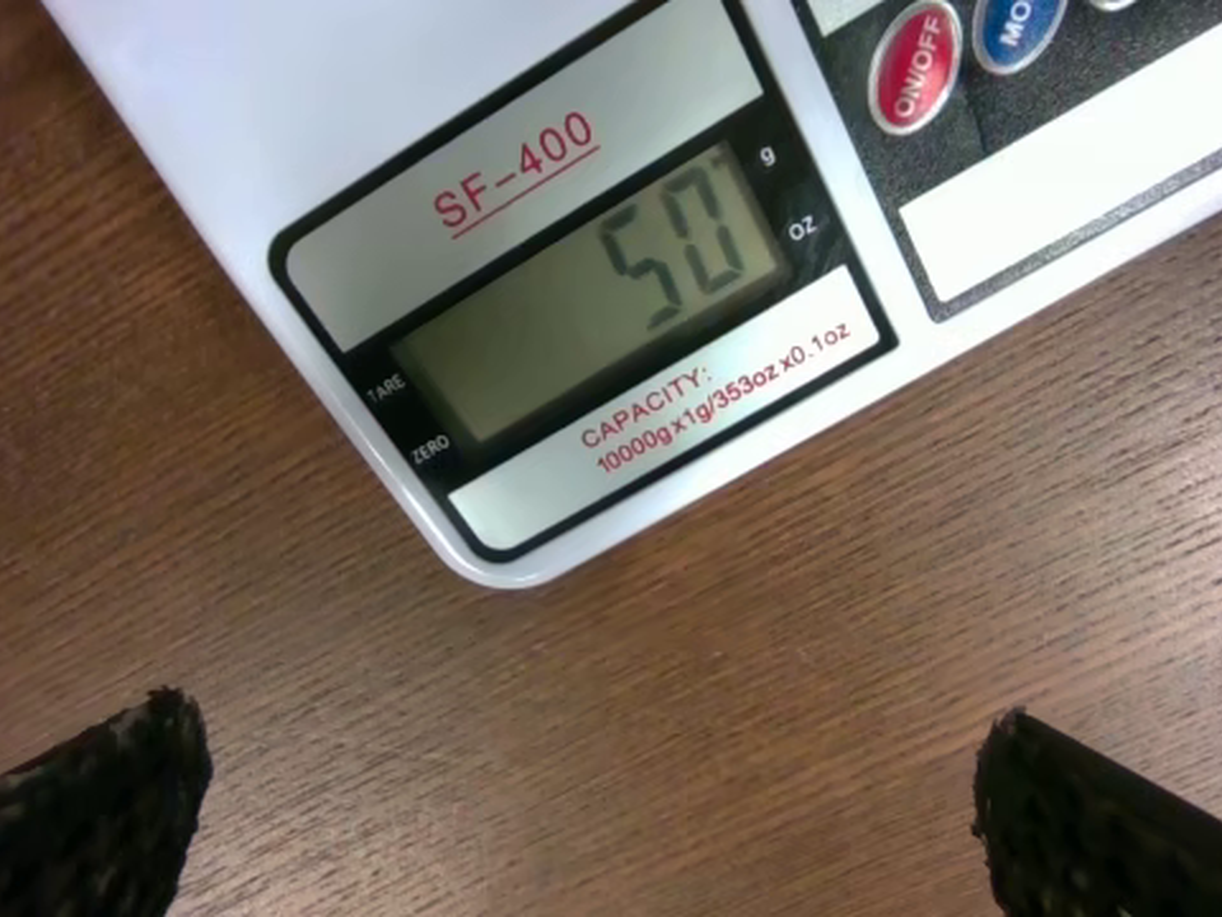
- Check whether the width of the display @ x=675, y=255 is under 7.3 mm.
A: No
B: Yes
- A: No
- I'd like the distance from the camera to the display @ x=675, y=255.
A: 110 mm
B: 25 mm
C: 53 mm
D: 232 mm
- A: 110 mm
- Could you estimate how far the scale is from the camera?
A: 109 mm
B: 177 mm
- A: 109 mm
- The display @ x=675, y=255: how long?
A: 50 mm
B: 97 mm
C: 187 mm
- A: 50 mm
